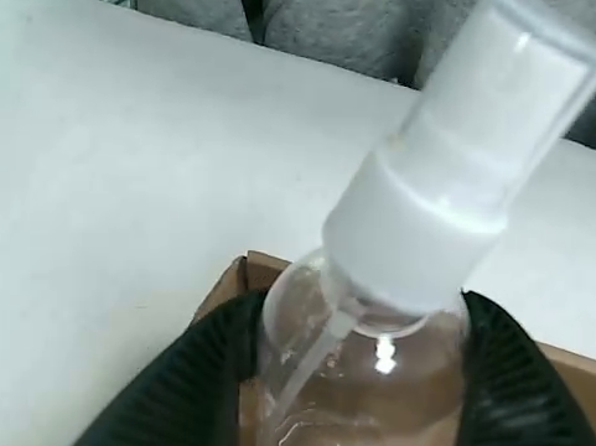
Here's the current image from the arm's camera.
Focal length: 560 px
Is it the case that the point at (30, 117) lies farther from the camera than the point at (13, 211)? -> yep
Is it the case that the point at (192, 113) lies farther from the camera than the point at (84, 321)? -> yep
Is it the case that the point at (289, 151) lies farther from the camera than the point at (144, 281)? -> yep
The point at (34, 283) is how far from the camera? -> 224mm
